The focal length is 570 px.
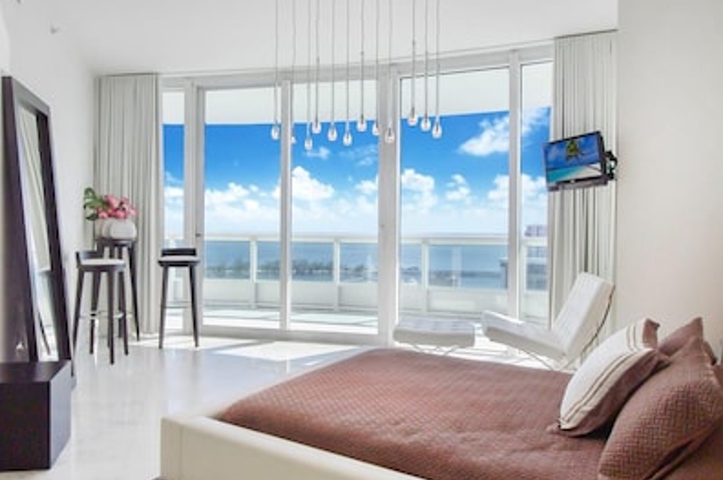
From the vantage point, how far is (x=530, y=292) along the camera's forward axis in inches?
209

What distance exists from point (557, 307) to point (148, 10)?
3.97m

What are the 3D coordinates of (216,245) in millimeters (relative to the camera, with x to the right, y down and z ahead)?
(-1561, 59, 5980)

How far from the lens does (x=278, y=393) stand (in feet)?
7.87

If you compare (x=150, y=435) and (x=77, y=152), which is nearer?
(x=150, y=435)

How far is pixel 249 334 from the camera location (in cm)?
573

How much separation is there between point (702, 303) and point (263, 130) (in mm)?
4098

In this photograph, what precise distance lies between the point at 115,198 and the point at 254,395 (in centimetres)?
348

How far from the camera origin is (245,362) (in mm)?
4684

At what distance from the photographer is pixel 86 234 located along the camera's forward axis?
5334mm

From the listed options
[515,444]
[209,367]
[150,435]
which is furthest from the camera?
[209,367]

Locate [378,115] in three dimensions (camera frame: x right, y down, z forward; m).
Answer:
(0.14, -1.18, 5.50)

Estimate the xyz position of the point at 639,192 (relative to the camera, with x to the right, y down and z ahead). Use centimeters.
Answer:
(174, -30, 390)

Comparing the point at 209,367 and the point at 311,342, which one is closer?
the point at 209,367

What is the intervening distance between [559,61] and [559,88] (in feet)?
0.73

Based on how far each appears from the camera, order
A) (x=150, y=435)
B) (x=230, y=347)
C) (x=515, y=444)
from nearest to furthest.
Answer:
(x=515, y=444), (x=150, y=435), (x=230, y=347)

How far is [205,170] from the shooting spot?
5.81 metres

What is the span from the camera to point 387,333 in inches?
216

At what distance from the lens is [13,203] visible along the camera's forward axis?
2.93 m

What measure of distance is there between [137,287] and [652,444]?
5.06 metres

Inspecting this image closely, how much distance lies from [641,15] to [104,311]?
5.00m

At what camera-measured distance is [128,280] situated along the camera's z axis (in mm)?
5585
